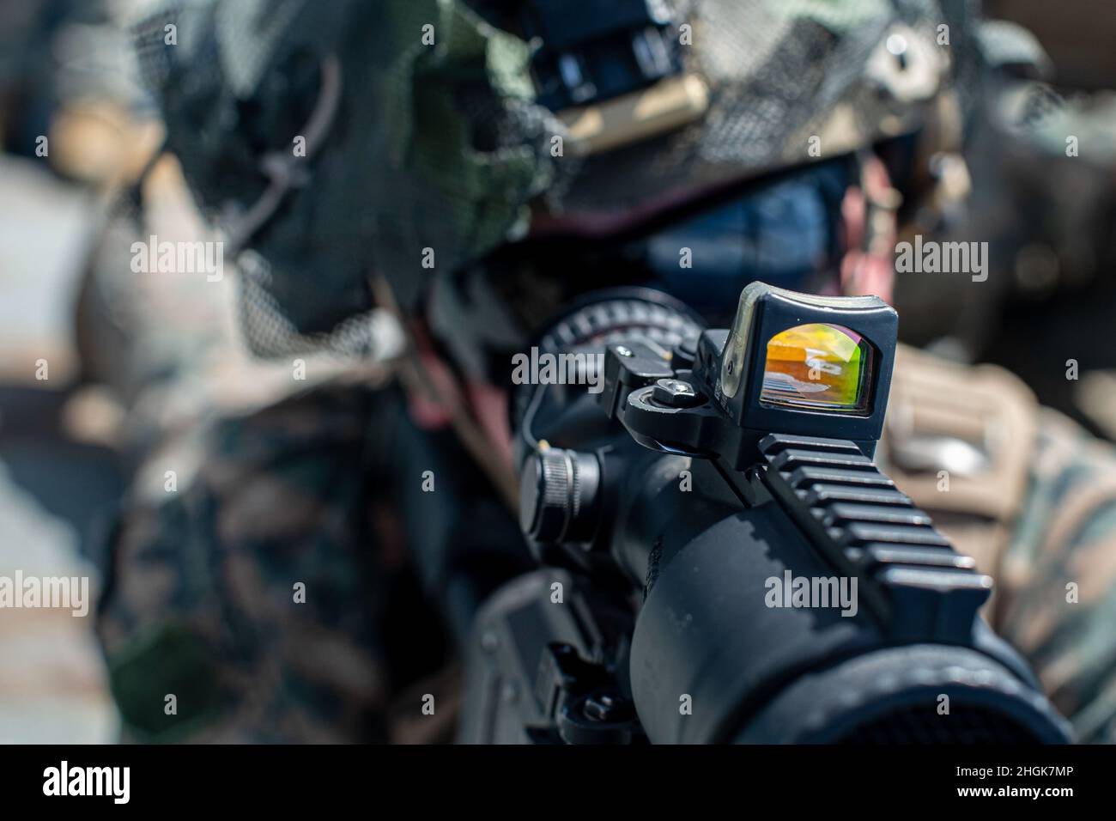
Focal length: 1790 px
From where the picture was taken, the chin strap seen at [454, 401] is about 59 centimeters away.
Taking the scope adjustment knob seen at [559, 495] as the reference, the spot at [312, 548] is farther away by 26 centimeters.
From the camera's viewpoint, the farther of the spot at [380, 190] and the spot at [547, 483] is the spot at [380, 190].
